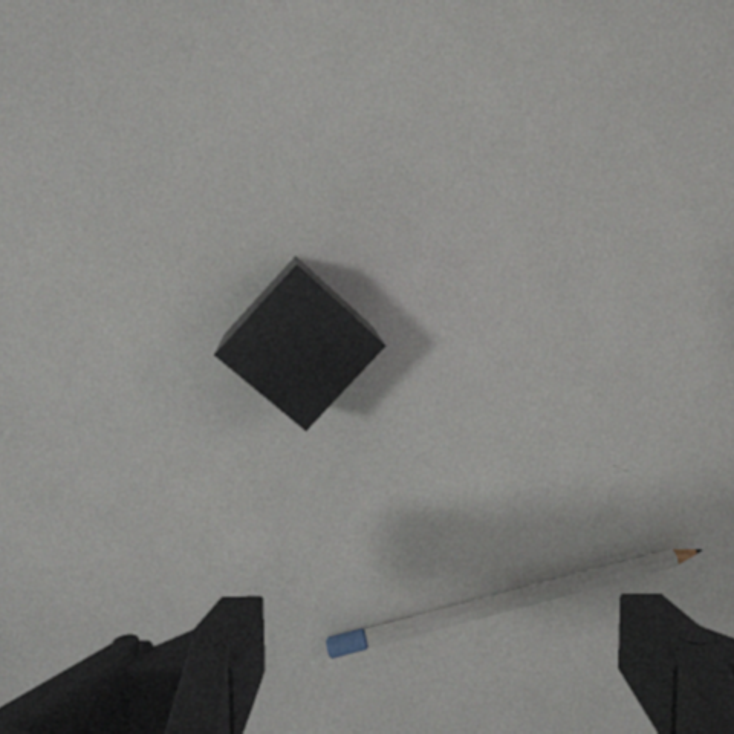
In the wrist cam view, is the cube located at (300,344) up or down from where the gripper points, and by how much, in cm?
Up: 6.0 centimetres.

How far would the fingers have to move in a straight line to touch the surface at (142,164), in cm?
Approx. 15.5 centimetres.

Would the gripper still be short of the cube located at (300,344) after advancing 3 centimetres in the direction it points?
Yes.

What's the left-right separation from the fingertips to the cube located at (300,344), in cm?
Left: 3.6 centimetres.

